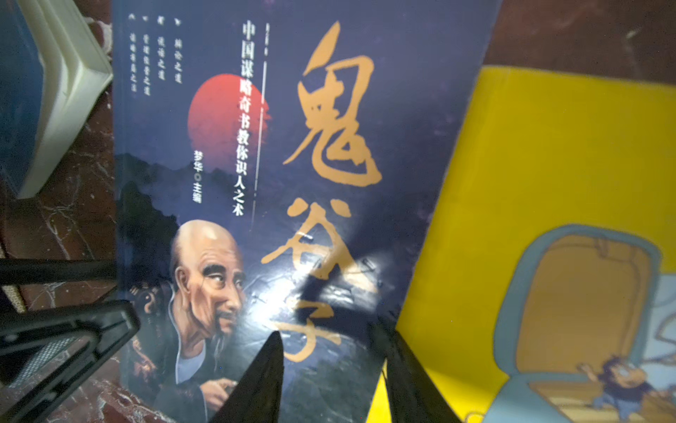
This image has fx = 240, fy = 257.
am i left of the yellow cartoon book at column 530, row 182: yes
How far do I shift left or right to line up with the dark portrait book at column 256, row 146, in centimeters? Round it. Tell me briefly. Estimate: 3 centimetres left.
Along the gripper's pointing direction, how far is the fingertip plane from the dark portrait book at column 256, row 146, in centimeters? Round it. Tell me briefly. Around 3 centimetres to go.
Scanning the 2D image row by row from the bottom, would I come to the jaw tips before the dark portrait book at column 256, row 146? Yes.
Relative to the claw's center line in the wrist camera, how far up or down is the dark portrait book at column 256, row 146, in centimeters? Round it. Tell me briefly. Approximately 7 centimetres up.
